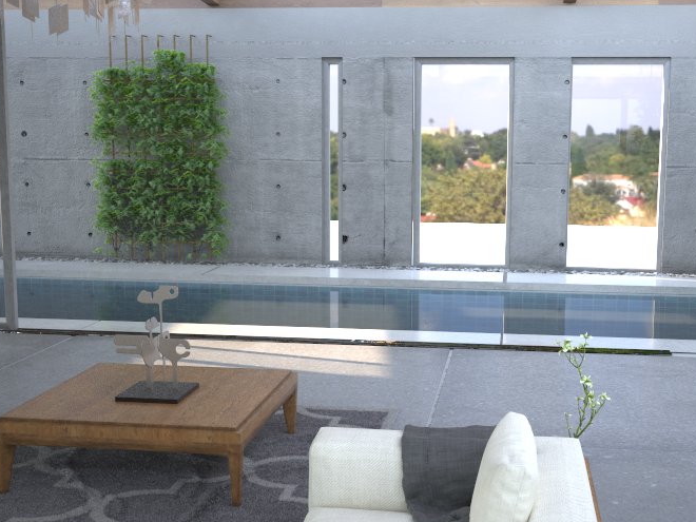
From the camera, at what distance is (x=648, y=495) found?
4082 millimetres

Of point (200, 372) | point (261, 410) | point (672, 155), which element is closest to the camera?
point (261, 410)

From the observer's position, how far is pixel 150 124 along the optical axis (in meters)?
11.6

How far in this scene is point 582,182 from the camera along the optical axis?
10821mm

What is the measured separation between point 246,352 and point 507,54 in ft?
18.2

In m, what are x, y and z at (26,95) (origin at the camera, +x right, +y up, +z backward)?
(-3.96, 2.05, -11.82)

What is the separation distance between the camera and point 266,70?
11.2 m

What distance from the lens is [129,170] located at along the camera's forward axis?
11.5 metres

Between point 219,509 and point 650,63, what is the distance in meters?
8.32

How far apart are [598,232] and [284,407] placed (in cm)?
686

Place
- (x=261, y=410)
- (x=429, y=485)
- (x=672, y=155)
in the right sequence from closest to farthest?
(x=429, y=485) < (x=261, y=410) < (x=672, y=155)

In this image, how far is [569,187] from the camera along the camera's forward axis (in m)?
10.9

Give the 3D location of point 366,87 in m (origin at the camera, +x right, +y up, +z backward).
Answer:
(0.22, 2.06, -11.06)

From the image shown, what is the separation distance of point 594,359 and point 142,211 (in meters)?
6.57

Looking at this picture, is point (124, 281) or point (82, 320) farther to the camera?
point (124, 281)

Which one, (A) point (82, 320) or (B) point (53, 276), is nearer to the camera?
(A) point (82, 320)

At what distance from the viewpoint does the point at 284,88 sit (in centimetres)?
1123

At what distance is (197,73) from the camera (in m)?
11.1

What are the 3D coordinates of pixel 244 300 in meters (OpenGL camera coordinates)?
(-1.03, -0.39, -9.44)

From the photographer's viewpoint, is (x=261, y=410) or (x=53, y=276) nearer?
(x=261, y=410)

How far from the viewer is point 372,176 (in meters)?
11.2

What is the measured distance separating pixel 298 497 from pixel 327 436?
0.87 meters

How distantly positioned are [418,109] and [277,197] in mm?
2006
